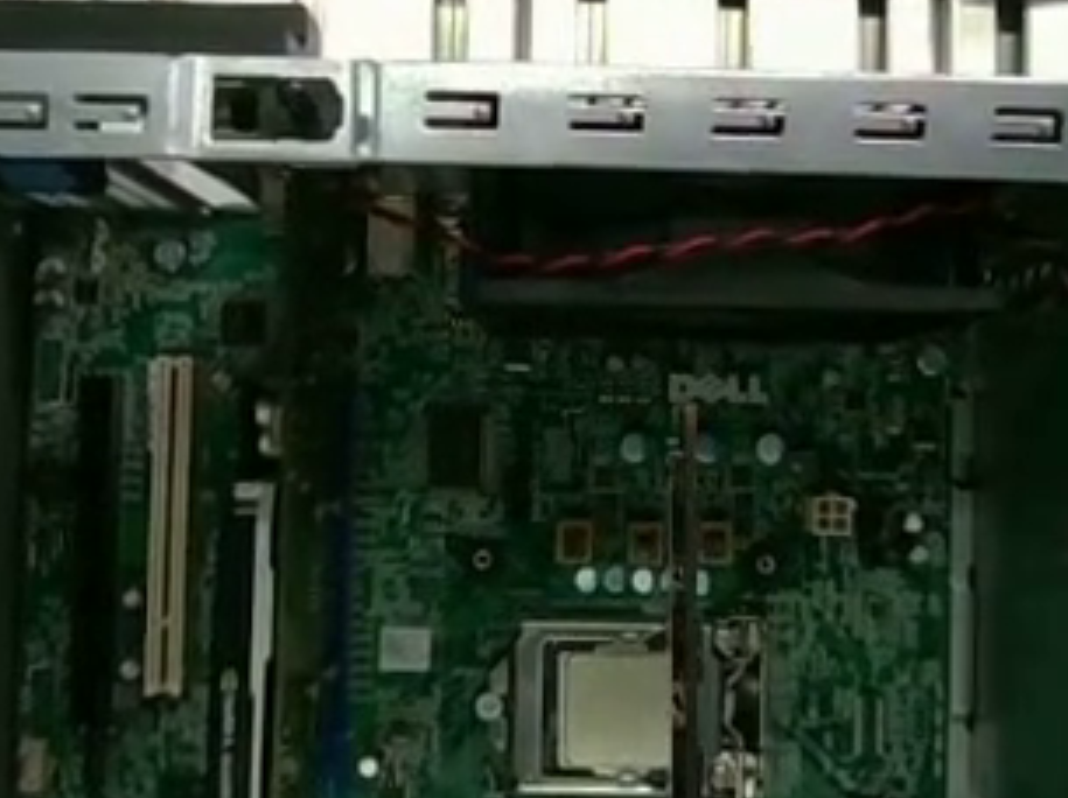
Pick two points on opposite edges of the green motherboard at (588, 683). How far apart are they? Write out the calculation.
Real size ~ 24.4 cm
Edge pixels: (23, 663), (947, 696)
Apparent size = sqrt((947 - 23)**2 + (696 - 663)**2) = 925 px
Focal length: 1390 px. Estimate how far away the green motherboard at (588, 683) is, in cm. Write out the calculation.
Distance from the camera = focal length * real size / apparent size = 1390 * 24.4 / 925 = 36.7 cm
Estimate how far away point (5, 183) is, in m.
0.253
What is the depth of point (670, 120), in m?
0.215
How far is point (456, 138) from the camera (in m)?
0.214
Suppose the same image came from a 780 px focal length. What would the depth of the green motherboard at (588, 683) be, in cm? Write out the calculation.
Distance from the camera = focal length * real size / apparent size = 780 * 24.4 / 925 = 20.6 cm
